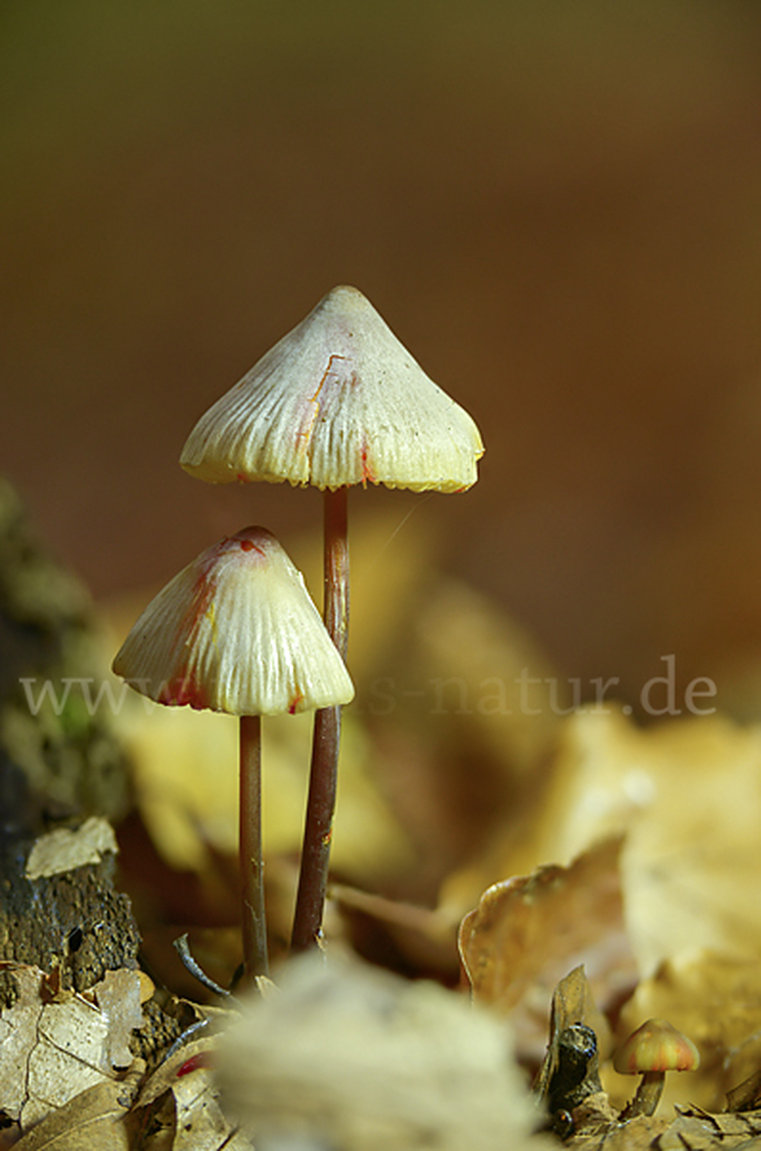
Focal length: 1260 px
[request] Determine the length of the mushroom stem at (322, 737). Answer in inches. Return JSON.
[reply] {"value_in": 1.8}
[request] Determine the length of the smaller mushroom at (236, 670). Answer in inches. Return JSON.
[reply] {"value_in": 1.5}
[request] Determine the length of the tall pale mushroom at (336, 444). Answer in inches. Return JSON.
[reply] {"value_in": 2.3}
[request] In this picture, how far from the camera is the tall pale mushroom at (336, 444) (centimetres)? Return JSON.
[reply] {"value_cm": 11.0}
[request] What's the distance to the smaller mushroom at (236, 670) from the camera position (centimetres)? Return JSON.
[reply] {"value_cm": 10.9}
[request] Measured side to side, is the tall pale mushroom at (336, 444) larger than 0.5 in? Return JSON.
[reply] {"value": true}
